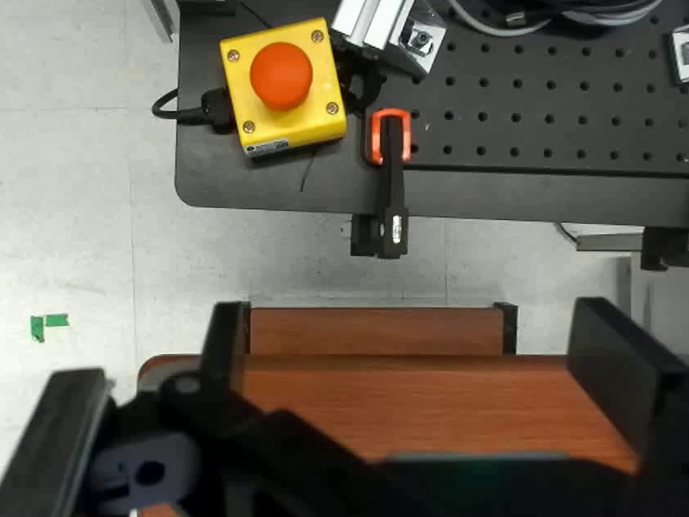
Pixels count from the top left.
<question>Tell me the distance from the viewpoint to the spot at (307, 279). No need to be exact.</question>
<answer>~1.18 m</answer>
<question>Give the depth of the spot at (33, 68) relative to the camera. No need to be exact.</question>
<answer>~1.12 m</answer>
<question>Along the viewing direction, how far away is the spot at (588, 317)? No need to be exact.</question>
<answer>~0.16 m</answer>
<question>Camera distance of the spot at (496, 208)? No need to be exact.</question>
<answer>~0.49 m</answer>
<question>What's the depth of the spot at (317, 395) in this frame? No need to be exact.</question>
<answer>~0.42 m</answer>
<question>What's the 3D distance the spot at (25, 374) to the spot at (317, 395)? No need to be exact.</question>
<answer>~0.95 m</answer>
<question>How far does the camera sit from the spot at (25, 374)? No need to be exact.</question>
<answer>~1.14 m</answer>
